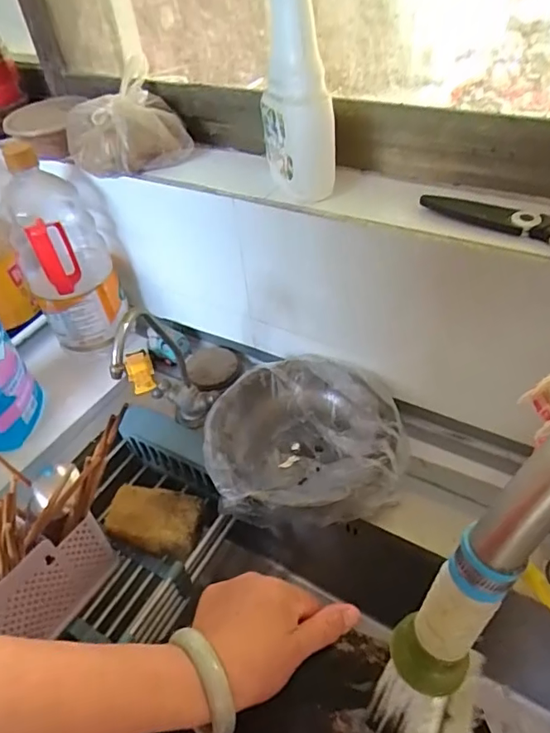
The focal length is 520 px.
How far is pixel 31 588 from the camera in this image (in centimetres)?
50.2

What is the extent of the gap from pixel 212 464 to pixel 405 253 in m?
0.286

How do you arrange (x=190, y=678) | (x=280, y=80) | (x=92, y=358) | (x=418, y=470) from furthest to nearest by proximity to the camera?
(x=92, y=358) > (x=418, y=470) > (x=280, y=80) > (x=190, y=678)

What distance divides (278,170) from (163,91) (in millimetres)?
219

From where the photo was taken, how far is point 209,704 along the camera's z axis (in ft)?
1.039

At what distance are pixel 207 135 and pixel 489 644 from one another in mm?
664

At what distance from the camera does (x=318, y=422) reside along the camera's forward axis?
0.620 meters

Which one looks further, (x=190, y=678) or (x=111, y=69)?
(x=111, y=69)

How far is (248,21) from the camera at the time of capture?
1.651ft

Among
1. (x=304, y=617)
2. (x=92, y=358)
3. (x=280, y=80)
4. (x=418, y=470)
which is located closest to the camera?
(x=304, y=617)

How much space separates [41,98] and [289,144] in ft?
1.450

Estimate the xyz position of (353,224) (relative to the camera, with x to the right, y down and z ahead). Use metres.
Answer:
(0.076, -0.137, 0.499)

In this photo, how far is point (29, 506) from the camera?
0.525 metres

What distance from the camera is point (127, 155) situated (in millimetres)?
587

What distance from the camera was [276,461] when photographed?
58.6 centimetres

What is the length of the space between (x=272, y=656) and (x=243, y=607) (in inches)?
1.39

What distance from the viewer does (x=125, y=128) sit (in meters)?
0.581

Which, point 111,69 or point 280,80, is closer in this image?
point 280,80

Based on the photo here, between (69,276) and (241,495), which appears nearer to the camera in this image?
(241,495)

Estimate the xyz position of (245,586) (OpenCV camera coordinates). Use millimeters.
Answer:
(-21, 159, 374)

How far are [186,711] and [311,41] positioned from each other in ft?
1.658

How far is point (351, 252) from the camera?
0.526 m

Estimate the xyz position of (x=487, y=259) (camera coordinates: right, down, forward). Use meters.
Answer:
(0.191, -0.097, 0.465)
